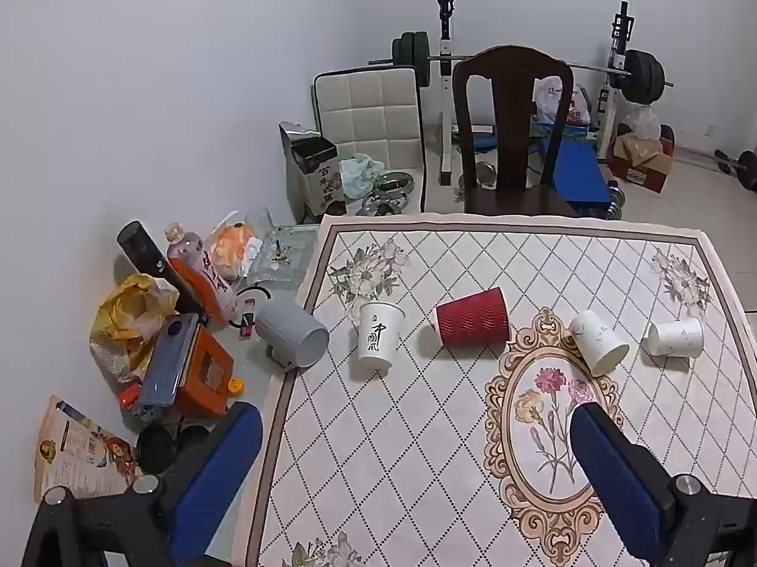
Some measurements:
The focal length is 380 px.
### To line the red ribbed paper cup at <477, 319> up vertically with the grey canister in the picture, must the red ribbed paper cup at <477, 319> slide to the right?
no

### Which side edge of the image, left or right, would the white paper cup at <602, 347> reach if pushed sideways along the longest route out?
left

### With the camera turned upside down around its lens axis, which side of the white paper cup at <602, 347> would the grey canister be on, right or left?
right

